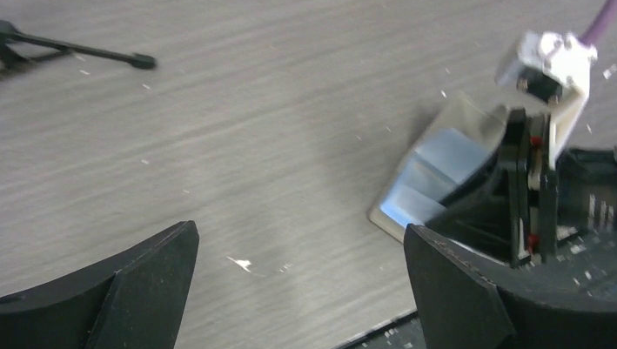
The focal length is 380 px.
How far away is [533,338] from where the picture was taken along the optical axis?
6.6 cm

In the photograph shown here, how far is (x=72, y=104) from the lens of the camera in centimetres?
33.5

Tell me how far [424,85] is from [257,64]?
179 mm

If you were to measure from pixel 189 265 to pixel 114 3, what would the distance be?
1.098 ft

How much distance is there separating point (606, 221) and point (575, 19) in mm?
353

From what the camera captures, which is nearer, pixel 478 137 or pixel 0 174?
pixel 0 174

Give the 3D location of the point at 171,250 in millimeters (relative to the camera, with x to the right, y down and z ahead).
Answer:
(-44, 25, 120)

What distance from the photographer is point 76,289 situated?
79 millimetres

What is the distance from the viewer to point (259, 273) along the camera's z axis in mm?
333

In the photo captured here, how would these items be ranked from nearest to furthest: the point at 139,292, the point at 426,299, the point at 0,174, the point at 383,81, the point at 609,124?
1. the point at 139,292
2. the point at 426,299
3. the point at 0,174
4. the point at 383,81
5. the point at 609,124

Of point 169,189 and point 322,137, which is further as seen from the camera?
point 322,137

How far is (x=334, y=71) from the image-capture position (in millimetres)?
392

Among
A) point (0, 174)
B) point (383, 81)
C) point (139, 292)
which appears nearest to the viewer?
point (139, 292)

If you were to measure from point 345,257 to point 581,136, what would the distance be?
317 millimetres

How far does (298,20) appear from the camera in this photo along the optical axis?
398 mm

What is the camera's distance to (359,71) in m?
0.398

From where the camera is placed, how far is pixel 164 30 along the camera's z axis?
1.208 ft

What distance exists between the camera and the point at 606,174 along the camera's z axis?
0.237 meters

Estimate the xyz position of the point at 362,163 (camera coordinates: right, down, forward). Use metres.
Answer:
(0.054, -0.011, 0.375)

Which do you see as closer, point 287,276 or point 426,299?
point 426,299

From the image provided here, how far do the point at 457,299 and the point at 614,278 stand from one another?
425 millimetres

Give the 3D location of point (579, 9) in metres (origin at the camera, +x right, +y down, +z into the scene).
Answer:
(0.342, -0.209, 0.478)

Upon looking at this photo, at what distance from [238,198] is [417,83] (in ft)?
0.746
